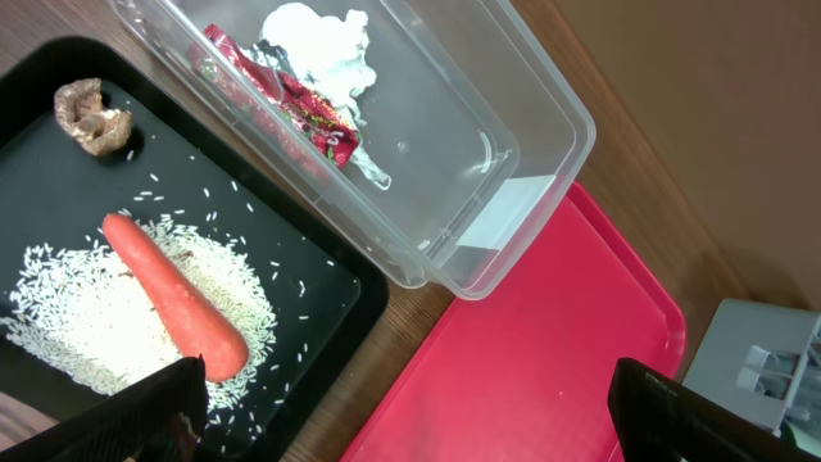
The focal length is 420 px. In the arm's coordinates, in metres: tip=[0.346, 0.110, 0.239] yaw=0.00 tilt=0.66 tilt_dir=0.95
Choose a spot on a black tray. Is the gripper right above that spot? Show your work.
Black tray: at (220, 173)
Where the gripper would land: (278, 293)
Error right in the image ≈ -0.045 m
Error up in the image ≈ 0.090 m
Image right, in the arm's axes = (cos(yaw), sin(yaw)) = (cos(0.00), sin(0.00)) = (1.000, 0.000)
Image up, in the arm's axes = (-sin(yaw), cos(yaw)) = (0.000, 1.000)
Move = error right · image right + error up · image up = -0.045 · (1.000, 0.000) + 0.090 · (0.000, 1.000) = (-0.045, 0.090) m
Target = tip + move = (0.346, 0.110) + (-0.045, 0.090) = (0.301, 0.200) m
Length of the move = √((-0.045)² + 0.090²) = 0.101 m
Lined up (within 0.02 m)? 0.101 ≥ 0.02, so no
